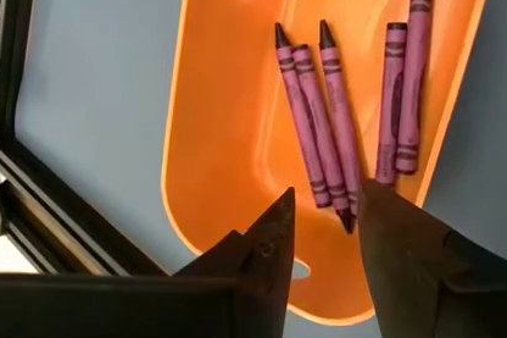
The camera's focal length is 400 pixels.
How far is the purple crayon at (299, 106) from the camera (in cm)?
19.3
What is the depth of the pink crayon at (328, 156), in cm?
18.7
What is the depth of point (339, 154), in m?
0.185
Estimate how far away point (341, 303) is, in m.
0.142
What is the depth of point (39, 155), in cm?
33.1
